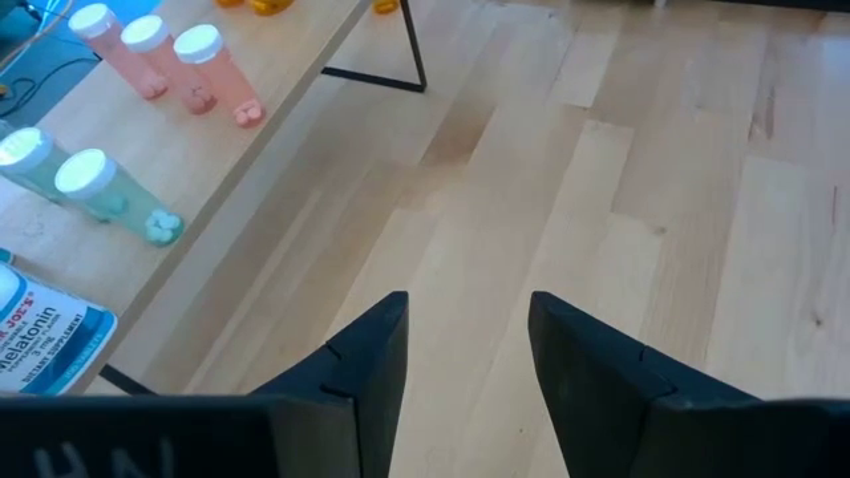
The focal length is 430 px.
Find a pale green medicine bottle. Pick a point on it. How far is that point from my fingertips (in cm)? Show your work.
Where the fingertips would meet: at (468, 318), depth ≈ 11.0 cm
Pale green medicine bottle: at (96, 183), depth ≈ 20.6 cm
Ahead = object depth - fingertip depth = 20.6 - 11.0 = 9.6 cm
Right of the fingertips ≈ -17.2 cm
Down from the fingertips ≈ -4.8 cm
Total distance = sqrt(ahead^2 + right^2 + down^2) = sqrt(9.6^2 + (-17.2)^2 + (-4.8)^2) = 20.3 cm
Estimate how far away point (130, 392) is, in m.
0.373
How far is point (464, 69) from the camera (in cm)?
49.5
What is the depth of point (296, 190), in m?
0.452
